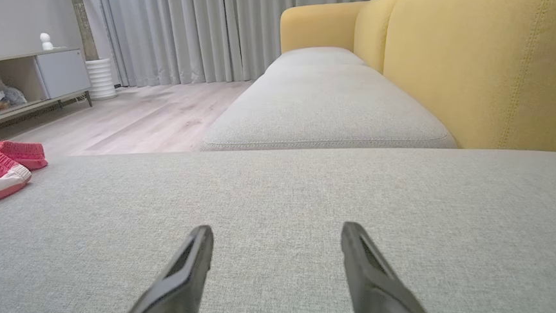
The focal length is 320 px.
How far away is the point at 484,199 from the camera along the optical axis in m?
0.31

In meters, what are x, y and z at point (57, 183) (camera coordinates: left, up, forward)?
(0.292, -0.035, 0.411)

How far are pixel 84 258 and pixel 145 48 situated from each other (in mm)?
4100

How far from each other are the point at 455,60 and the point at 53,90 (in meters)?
2.83

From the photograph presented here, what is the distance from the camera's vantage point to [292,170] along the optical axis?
1.289 ft

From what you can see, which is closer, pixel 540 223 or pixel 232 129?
pixel 540 223

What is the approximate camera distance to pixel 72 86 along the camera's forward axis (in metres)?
2.77

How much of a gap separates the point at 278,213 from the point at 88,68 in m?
3.47

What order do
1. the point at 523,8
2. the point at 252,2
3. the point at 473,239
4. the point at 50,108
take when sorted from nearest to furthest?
the point at 473,239 < the point at 523,8 < the point at 50,108 < the point at 252,2

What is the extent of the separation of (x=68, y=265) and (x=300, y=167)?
0.26 metres

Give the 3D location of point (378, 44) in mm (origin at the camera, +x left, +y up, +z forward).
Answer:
(-504, 555, 1712)

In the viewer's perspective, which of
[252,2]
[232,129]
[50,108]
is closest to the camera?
[232,129]

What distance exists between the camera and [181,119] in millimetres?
2369

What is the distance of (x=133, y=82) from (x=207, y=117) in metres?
2.19

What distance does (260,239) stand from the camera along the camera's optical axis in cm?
26.3

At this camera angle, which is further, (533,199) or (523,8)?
(523,8)

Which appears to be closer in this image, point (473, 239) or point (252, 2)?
point (473, 239)

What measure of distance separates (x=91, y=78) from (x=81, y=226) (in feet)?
11.11

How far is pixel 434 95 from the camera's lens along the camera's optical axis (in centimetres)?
88.2

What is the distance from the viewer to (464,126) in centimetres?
68.5

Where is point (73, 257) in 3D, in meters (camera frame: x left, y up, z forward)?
(0.177, -0.085, 0.259)

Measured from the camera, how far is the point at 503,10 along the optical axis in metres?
0.59

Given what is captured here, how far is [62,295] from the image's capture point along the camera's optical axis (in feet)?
0.73
